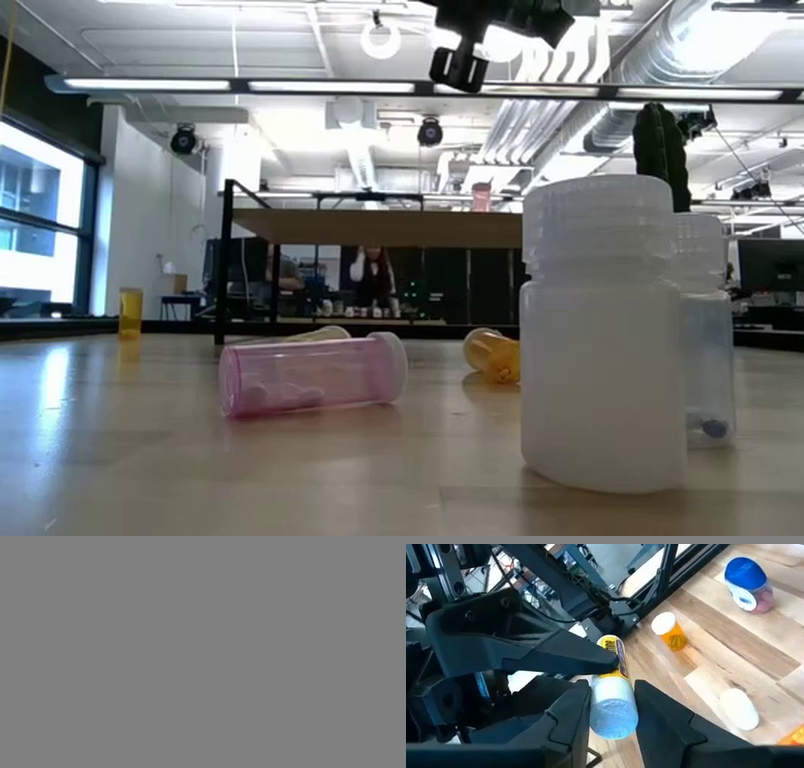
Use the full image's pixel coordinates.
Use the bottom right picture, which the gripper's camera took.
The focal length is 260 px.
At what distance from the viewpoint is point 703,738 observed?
64 mm

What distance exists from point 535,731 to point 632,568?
260.3cm

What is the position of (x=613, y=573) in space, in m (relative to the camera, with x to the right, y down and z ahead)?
(0.080, -0.843, 2.654)

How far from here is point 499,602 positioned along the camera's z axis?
5.41 inches

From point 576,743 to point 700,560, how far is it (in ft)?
2.040

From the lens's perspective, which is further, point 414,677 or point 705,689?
point 705,689

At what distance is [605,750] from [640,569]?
505 mm

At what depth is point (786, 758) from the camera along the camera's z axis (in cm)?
3.7

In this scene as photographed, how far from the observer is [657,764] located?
81mm

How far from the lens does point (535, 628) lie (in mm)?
143

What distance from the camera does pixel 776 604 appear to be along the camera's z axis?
448mm

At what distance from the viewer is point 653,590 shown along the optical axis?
61.1cm

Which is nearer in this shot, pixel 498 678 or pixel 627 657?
pixel 498 678

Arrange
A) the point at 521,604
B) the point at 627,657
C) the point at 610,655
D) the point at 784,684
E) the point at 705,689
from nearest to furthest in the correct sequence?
1. the point at 610,655
2. the point at 521,604
3. the point at 784,684
4. the point at 705,689
5. the point at 627,657

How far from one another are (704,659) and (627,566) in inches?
88.43

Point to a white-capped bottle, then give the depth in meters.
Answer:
(613, 712), 0.099 meters

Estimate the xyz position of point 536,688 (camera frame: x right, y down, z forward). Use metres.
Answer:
(-0.043, 0.020, 0.165)

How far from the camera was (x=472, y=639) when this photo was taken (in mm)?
121
